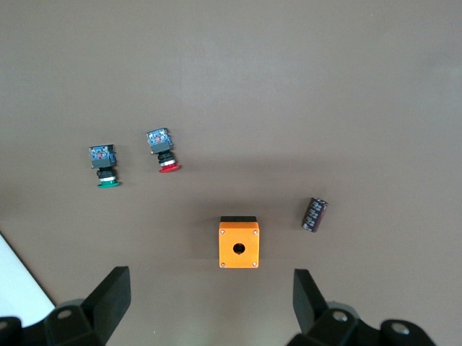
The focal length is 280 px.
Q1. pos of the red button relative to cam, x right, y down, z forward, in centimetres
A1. (-12.3, -4.1, 50.6)

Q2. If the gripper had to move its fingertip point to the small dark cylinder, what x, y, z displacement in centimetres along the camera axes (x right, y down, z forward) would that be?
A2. (16.9, 1.6, 36.7)

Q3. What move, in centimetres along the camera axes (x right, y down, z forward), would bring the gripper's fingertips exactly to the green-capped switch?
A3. (-22.0, -7.7, 34.1)

